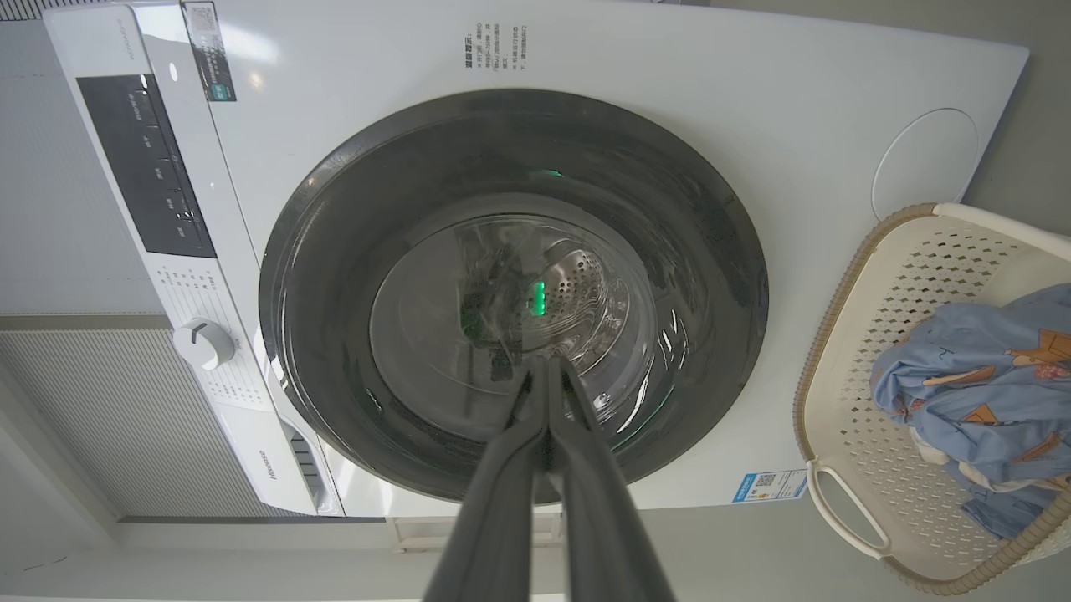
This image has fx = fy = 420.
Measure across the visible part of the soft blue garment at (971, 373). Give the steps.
Real size ≈ 12.0 cm
Edge pixels: (971, 304), (971, 463)
Size in the image = 463 - 304 = 159 px
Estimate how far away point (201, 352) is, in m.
0.393
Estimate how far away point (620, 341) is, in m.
0.455
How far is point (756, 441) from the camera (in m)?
0.510
